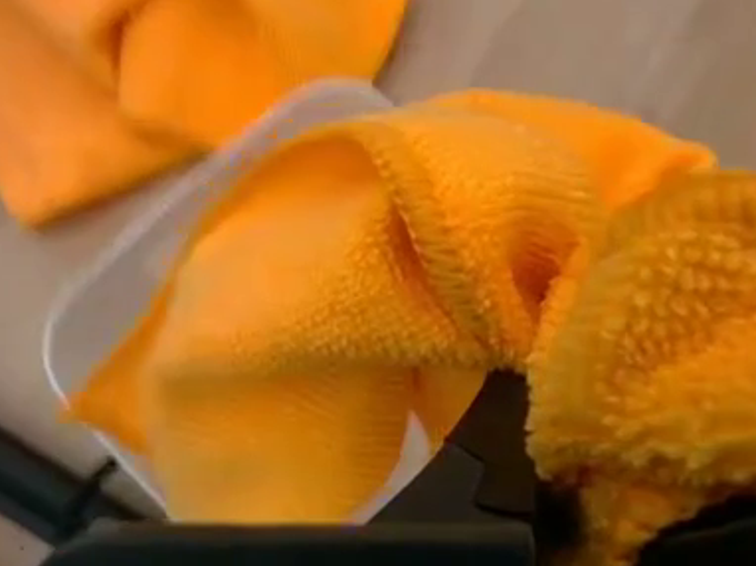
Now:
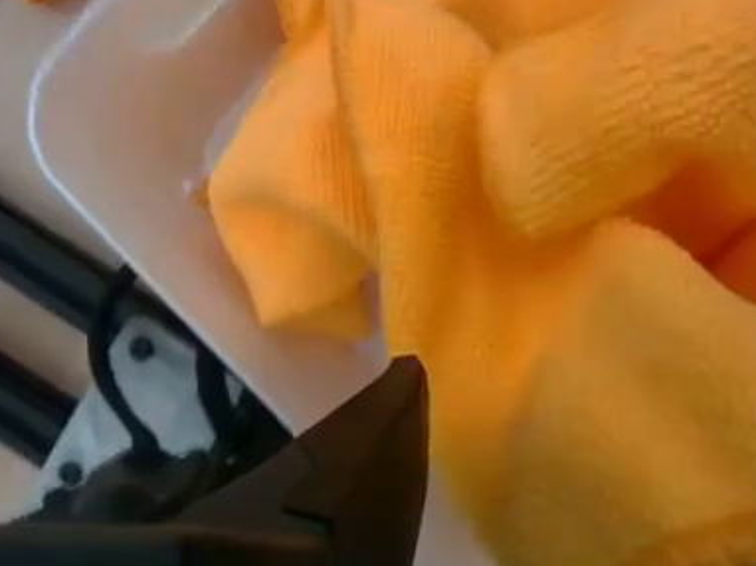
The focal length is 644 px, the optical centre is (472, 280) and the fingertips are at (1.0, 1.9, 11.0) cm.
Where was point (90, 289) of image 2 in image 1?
[57, 496]
